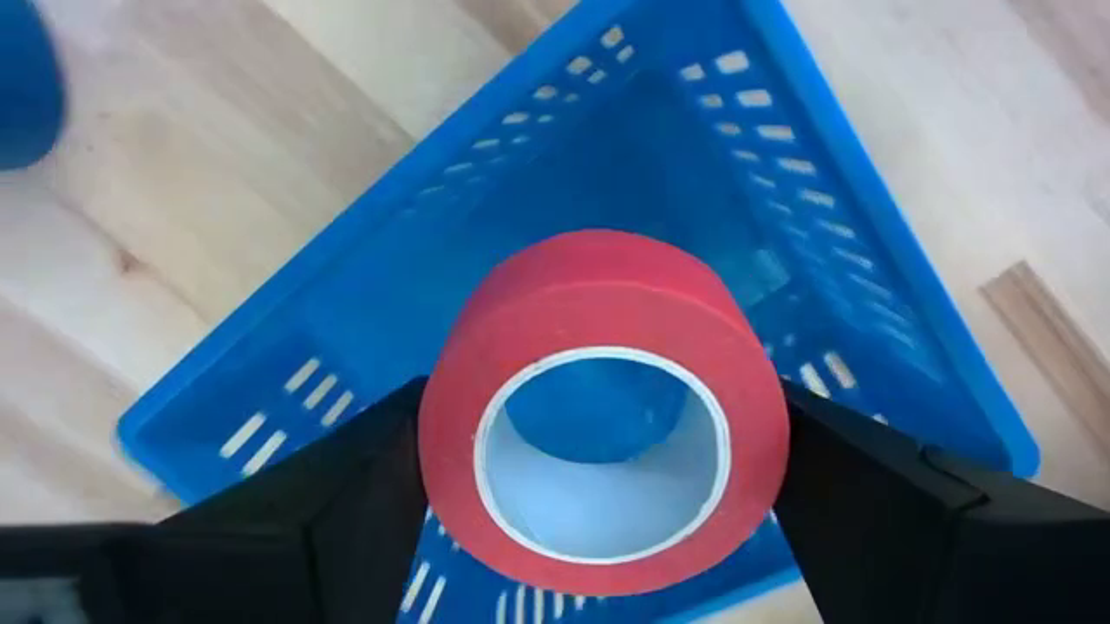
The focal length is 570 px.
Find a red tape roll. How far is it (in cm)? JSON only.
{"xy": [599, 529], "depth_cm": 9.8}
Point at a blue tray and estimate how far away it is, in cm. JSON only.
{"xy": [656, 129], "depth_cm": 14.1}
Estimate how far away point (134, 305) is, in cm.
17.8
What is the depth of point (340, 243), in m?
0.103
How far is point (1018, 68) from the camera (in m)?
0.126
